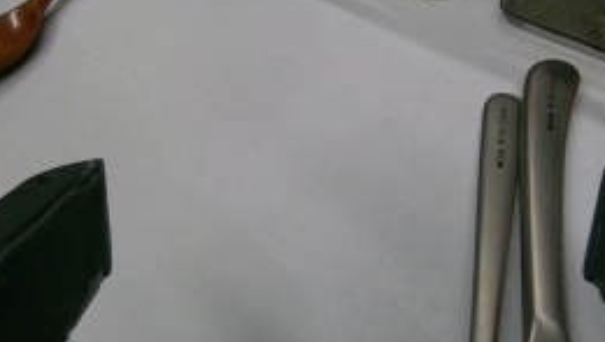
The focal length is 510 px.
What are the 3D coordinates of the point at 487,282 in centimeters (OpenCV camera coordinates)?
(5.0, 3.0, 14.0)

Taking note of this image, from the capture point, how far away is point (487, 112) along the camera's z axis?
18.0 cm

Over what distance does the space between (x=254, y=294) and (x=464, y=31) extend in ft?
0.464

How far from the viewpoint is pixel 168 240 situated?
0.550ft

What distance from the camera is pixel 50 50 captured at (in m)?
0.255

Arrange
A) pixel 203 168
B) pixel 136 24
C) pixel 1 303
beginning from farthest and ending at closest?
1. pixel 136 24
2. pixel 203 168
3. pixel 1 303

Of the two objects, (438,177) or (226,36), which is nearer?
(438,177)

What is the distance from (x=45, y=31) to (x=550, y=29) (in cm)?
25.0

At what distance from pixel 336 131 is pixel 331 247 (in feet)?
0.161

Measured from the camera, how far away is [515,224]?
152 mm

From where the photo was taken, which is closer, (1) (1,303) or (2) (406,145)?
(1) (1,303)

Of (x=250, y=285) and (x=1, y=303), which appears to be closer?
(x=1, y=303)

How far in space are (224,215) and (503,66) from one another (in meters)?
0.121

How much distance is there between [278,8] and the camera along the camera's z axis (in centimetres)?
24.7

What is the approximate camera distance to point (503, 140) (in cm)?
17.0

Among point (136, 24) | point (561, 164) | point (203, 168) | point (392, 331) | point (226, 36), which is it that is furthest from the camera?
point (136, 24)

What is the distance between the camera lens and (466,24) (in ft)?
0.709

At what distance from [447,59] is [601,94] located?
5.6 cm

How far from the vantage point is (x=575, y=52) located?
195mm

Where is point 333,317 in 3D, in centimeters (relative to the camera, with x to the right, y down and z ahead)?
(0.9, 4.0, 14.3)

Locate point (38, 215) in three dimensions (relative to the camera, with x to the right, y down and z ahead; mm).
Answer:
(-35, 6, 67)

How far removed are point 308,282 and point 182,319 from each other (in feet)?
0.125

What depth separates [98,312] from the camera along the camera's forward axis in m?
0.155
